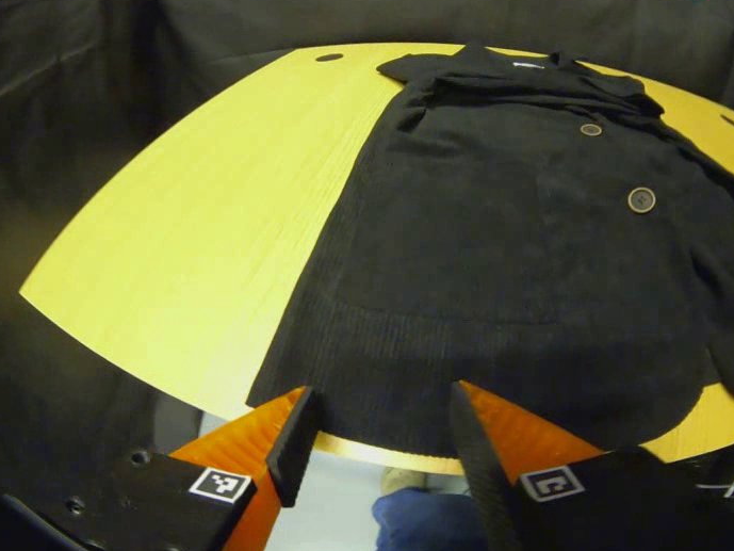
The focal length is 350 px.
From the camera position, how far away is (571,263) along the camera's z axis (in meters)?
0.18

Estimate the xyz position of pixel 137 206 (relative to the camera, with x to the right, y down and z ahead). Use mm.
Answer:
(-229, -72, 272)

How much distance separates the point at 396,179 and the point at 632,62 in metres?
0.74

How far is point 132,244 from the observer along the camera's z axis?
0.24 m

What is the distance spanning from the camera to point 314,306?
19.0cm

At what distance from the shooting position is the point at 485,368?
0.15 metres

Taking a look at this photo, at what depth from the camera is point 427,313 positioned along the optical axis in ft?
0.58

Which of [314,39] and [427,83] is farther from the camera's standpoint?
[314,39]

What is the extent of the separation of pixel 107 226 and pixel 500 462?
368mm

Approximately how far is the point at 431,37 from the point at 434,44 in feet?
0.23

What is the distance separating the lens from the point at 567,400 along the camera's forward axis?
0.442ft

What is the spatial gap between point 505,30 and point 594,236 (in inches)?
25.31

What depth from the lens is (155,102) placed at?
0.63 m

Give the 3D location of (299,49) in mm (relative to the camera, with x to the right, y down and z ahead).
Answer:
(-157, -555, 571)

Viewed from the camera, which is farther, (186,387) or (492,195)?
(492,195)

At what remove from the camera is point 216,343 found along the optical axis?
0.600 feet

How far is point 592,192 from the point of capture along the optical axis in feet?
0.68

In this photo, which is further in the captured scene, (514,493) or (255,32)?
(255,32)

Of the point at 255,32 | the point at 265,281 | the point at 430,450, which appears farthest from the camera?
the point at 255,32

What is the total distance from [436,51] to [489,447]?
0.65 metres

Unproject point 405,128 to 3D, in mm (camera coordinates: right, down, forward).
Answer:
(33, -148, 272)

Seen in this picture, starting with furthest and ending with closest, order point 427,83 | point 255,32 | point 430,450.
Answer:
point 255,32
point 427,83
point 430,450

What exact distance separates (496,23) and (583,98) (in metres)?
0.42
